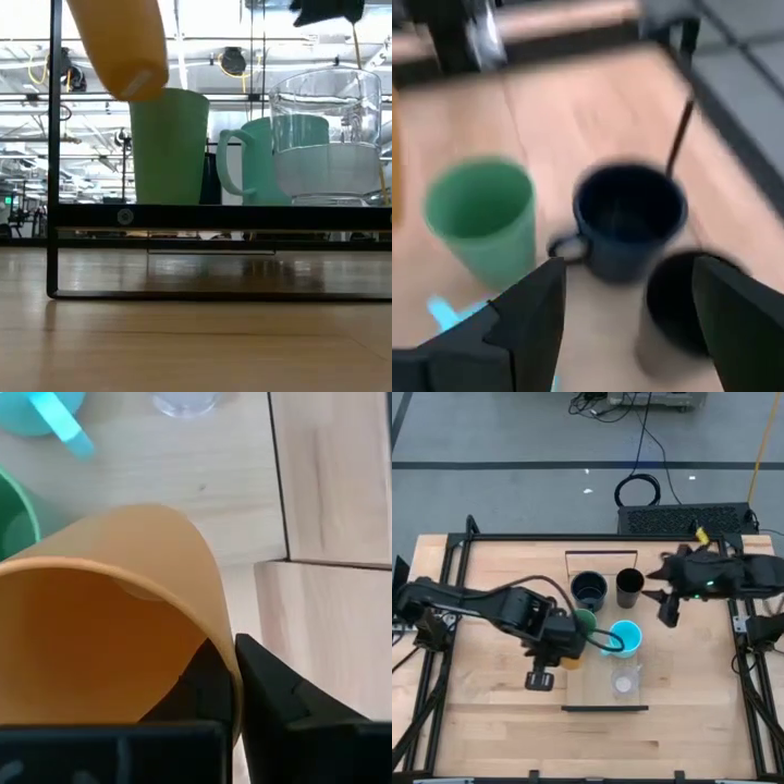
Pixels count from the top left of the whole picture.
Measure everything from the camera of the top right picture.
**Is the dark mug seen at (625, 218) within a radius of 70 cm around the gripper fingertips? True or false?**
True.

